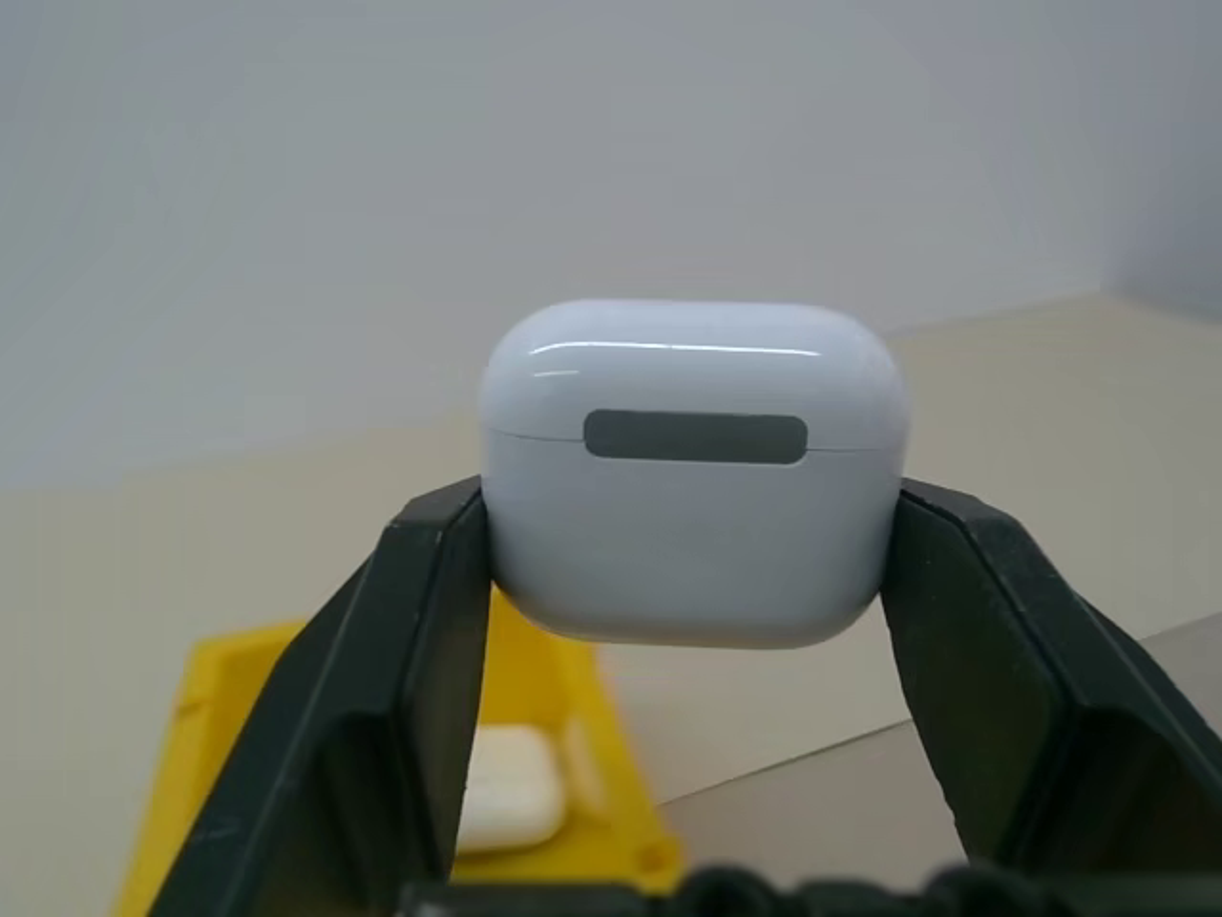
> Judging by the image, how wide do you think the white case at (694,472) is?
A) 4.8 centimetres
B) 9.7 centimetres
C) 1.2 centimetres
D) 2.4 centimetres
A
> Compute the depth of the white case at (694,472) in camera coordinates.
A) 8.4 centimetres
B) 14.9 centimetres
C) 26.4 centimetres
A
